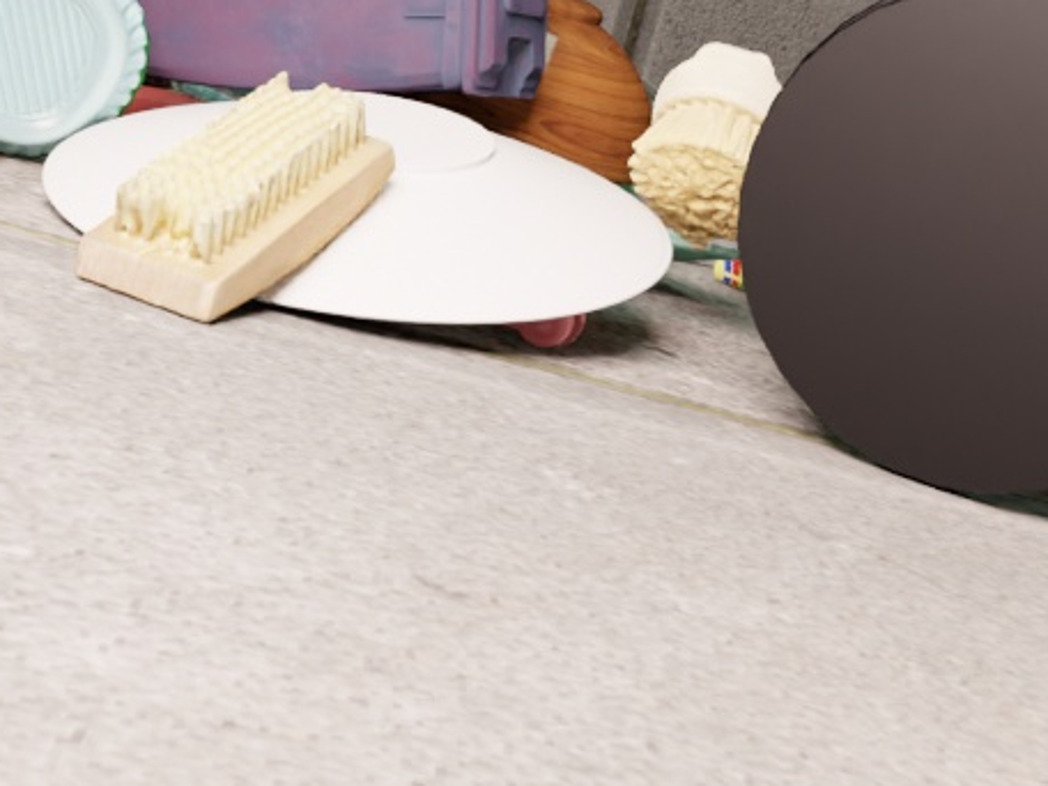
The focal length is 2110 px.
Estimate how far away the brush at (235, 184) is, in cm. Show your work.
Opposite edges: (87, 281), (356, 95)
True span across the view ≈ 10.4 cm
Span in the image = √((356 - 87)² + (281 - 95)²) = 327 px
Depth = focal length · true span / span in the image = 2110 · 10.4 / 327 = 67.1 cm
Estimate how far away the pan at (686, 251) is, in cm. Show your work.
Opposite edges: (179, 85), (734, 268)
True span across the view ≈ 32.5 cm
Span in the image = √((734 - 179)² + (268 - 85)²) = 584 px
Depth = focal length · true span / span in the image = 2110 · 32.5 / 584 = 117.4 cm
